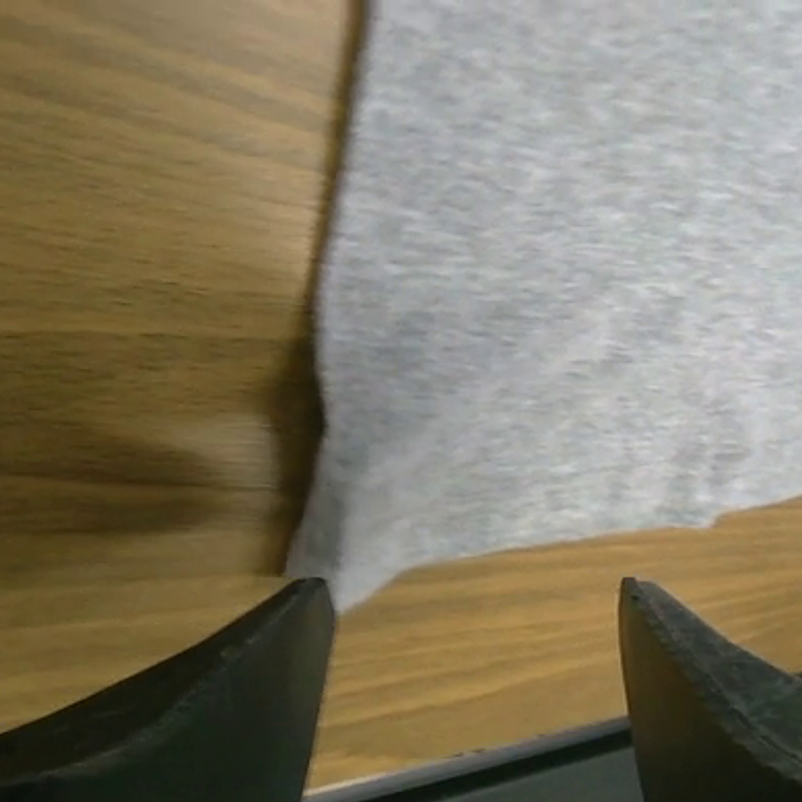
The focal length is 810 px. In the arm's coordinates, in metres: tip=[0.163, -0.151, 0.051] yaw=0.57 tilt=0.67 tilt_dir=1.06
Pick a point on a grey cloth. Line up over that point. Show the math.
Grey cloth: at (677, 262)
Spot straight below the gripper: (375, 498)
Offset right in the image: about 0.084 m
Offset up in the image: about 0.037 m
Image right, in the arm's axes = (cos(yaw), sin(yaw)) = (cos(0.57), sin(0.57)) = (0.842, 0.540)
Image up, in the arm's axes = (-sin(yaw), cos(yaw)) = (-0.540, 0.842)
Move = offset right * image right + offset up * image up = 0.084 * (0.842, 0.540) + 0.037 * (-0.540, 0.842) = (0.051, 0.077) m
New position = tip + move = (0.163, -0.151) + (0.051, 0.077) = (0.214, -0.074) m
Distance to move = sqrt(0.051^2 + 0.077^2) = 0.092 m
Lined up to begin with (within 0.02 m)? 0.092 >= 0.02, so no
